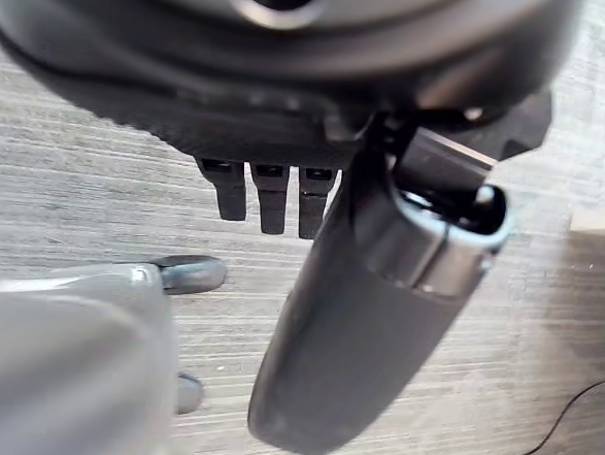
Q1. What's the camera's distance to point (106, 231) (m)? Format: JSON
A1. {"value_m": 0.577}

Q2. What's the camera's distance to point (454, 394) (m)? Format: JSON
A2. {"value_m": 0.756}

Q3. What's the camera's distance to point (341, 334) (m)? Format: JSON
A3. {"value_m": 0.067}

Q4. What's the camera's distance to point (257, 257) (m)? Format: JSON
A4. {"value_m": 0.639}

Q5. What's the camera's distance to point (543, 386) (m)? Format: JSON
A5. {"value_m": 0.835}

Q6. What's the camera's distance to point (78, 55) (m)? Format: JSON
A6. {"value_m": 0.047}

